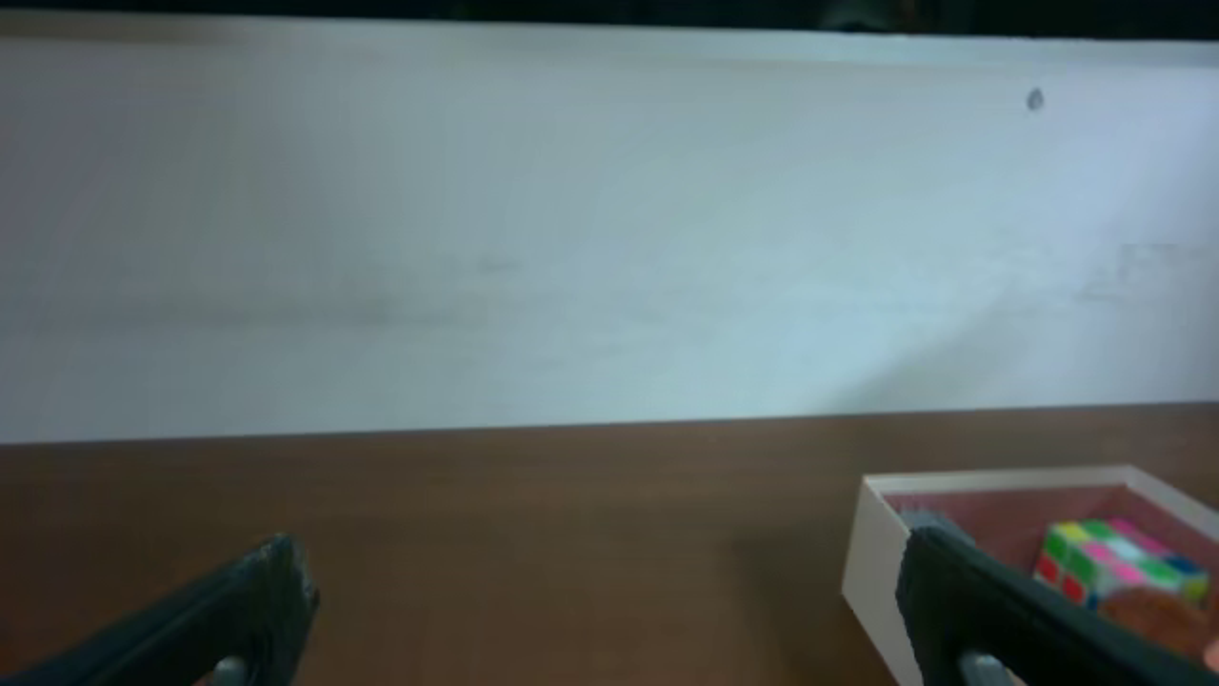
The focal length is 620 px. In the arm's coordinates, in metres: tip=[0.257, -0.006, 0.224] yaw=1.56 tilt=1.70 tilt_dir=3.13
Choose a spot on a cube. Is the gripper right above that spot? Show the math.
Cube: at (1124, 561)
Going straight down, the gripper lands: below the picture
Gap right in the picture ≈ 0.317 m
Gap up in the picture ≈ 0.232 m
Picture right, in the arm's axes = (cos(yaw), sin(yaw)) = (cos(1.56), sin(1.56)) = (0.011, 1.000)
Picture up, in the arm's axes = (-sin(yaw), cos(yaw)) = (-1.000, 0.011)
Move = gap right × picture right + gap up × picture up = 0.317 × (0.011, 1.000) + 0.232 × (-1.000, 0.011) = (-0.229, 0.320) m
New position = tip + move = (0.257, -0.006) + (-0.229, 0.320) = (0.028, 0.314) m
Distance to move = √((-0.229)² + 0.320²) = 0.393 m
Lined up (within 0.02 m)? 0.393 ≥ 0.02, so no
